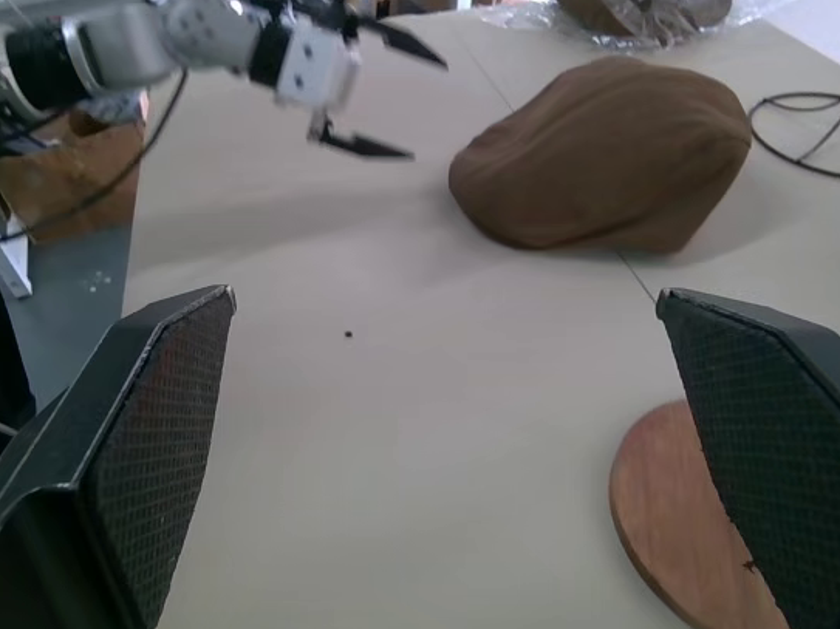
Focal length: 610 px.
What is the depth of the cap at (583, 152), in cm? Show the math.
Physical size ~ 22.1 cm
Edge pixels: (464, 148), (745, 159)
Size in pixels = sqrt((745 - 464)**2 + (159 - 148)**2) = 281 px
Depth = focal length * physical size / size in pixels = 610 * 22.1 / 281 = 48.0 cm
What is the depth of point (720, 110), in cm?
47.4
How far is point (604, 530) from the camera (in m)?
0.328
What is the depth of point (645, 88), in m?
0.480
